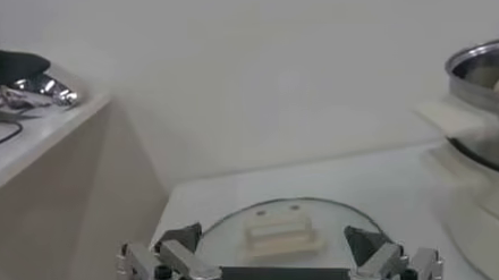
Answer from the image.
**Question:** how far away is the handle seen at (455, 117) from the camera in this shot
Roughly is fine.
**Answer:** 0.34 meters

